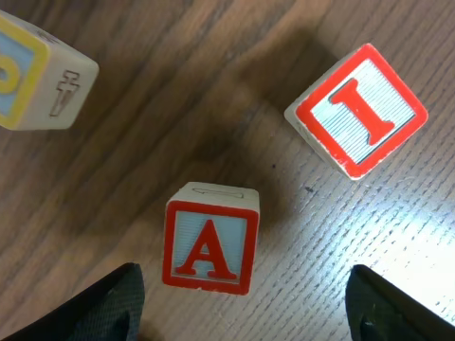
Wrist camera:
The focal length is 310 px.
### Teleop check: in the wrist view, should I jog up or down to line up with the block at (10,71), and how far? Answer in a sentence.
I'd say 0.059 meters up.

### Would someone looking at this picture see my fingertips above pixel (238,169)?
No.

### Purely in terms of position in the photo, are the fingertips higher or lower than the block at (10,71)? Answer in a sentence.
In the photo, the fingertips appear lower than the block at (10,71).

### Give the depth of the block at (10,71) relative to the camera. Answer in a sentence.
That's 0.092 meters.

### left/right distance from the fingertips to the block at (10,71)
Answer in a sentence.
That's 0.069 meters left.

